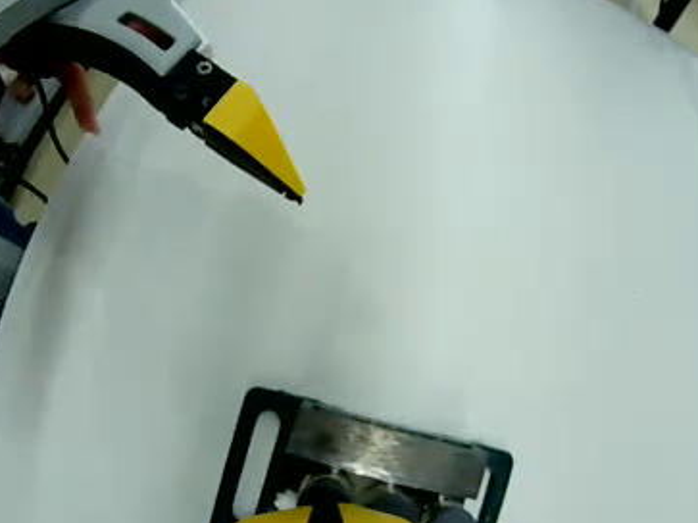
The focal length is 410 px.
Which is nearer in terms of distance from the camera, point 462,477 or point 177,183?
point 462,477

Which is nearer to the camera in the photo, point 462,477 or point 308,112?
point 462,477

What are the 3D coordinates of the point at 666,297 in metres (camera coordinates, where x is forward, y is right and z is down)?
(0.215, 0.216, 0.015)

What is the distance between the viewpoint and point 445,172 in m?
0.236

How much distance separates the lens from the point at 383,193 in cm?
22.8

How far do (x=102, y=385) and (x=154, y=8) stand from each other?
18.6 cm

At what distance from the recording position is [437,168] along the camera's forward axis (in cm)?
23.7

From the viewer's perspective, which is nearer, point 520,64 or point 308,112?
point 308,112

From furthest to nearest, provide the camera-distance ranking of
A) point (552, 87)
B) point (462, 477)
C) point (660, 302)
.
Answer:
point (552, 87) → point (660, 302) → point (462, 477)

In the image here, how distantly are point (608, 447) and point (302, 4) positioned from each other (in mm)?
387

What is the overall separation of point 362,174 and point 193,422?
6.43 inches

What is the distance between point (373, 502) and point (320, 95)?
23.6 centimetres

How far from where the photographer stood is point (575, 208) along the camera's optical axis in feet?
0.763

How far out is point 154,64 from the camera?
119mm

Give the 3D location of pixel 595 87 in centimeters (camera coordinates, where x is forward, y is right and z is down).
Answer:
(28.0, 21.0, -15.4)

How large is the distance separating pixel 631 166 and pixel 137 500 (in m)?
0.390

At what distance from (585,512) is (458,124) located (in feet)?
0.810

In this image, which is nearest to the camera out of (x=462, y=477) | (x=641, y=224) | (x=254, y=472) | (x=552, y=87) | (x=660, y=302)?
(x=462, y=477)

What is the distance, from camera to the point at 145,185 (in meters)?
0.228

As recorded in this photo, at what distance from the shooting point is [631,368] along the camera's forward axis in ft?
0.647

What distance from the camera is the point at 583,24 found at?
0.319m

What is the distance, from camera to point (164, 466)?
17.0cm

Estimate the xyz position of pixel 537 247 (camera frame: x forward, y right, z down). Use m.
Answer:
(0.221, 0.110, -0.011)
